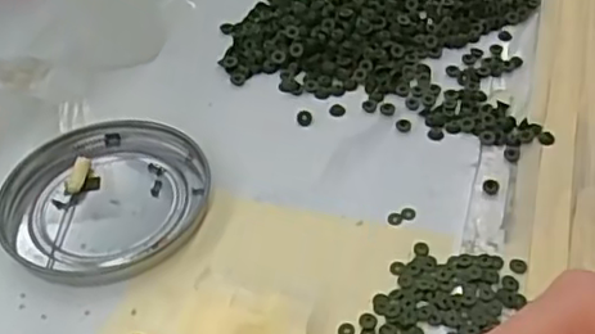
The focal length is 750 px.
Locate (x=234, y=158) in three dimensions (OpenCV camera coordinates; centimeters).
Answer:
(-2.7, -0.4, 34.1)

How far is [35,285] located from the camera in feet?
0.971

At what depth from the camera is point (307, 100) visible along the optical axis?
360 mm

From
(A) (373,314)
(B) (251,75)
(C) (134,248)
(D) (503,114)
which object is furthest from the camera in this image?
(B) (251,75)

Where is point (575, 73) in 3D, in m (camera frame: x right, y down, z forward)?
(0.135, -0.045, 0.350)

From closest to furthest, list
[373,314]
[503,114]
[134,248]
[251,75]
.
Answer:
[373,314], [134,248], [503,114], [251,75]

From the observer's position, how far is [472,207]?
307 millimetres

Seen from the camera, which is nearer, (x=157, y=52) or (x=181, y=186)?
(x=181, y=186)

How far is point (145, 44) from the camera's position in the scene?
0.381 metres

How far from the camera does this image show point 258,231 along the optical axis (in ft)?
1.008

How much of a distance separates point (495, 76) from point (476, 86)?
0.014 metres

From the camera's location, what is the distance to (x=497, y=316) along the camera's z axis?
273 mm

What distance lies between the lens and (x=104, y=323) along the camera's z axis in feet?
0.935

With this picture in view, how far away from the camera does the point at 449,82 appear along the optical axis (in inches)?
14.24

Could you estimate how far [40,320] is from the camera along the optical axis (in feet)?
0.946

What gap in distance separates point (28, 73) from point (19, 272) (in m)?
0.096

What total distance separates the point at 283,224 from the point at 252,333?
0.077 metres

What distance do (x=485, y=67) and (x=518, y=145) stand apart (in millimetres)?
57

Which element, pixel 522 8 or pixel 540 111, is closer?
pixel 540 111

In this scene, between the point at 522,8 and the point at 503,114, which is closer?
the point at 503,114

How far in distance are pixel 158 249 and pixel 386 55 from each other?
143mm

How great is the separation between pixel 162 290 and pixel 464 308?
11.1 centimetres

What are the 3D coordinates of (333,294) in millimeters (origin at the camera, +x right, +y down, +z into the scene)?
(14, 47, 284)
